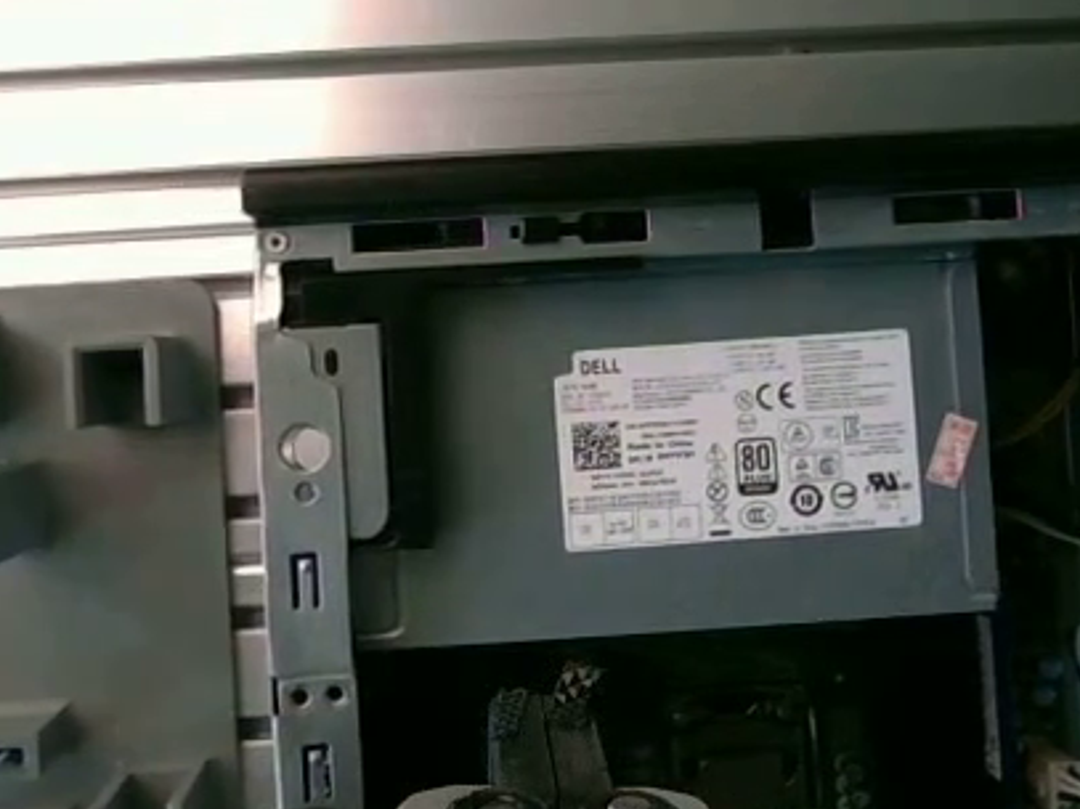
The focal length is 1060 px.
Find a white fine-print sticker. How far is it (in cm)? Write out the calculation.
Position in the image: (765, 436)
Edge pixels: (561, 452), (913, 428)
Span in pixels = sqrt((913 - 561)^2 + (452 - 428)^2) = 353 px
Real span ≈ 7.6 cm
Distance from the camera = focal length * real span / span in pixels = 1060 * 7.6 / 353 = 22.8 cm
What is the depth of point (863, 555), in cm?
22.4
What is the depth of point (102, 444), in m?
0.373
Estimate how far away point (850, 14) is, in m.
0.388
